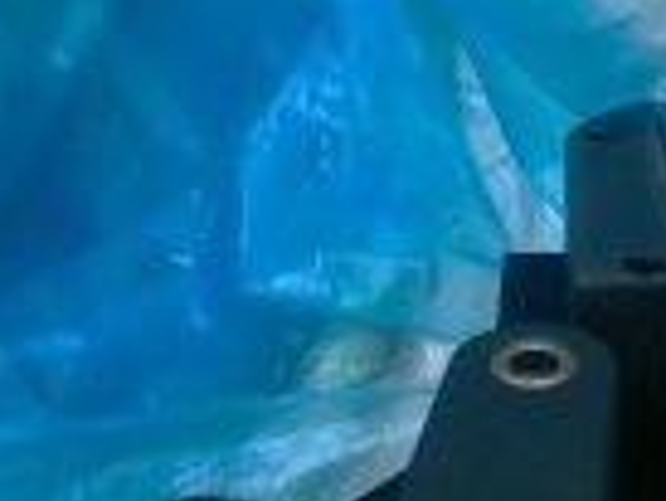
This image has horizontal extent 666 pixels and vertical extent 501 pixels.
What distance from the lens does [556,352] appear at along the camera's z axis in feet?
0.24

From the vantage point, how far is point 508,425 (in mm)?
67

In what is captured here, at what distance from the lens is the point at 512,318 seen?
0.09 metres

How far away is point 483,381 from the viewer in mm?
72

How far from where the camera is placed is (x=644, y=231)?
0.282 feet

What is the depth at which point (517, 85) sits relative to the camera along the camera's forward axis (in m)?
0.14

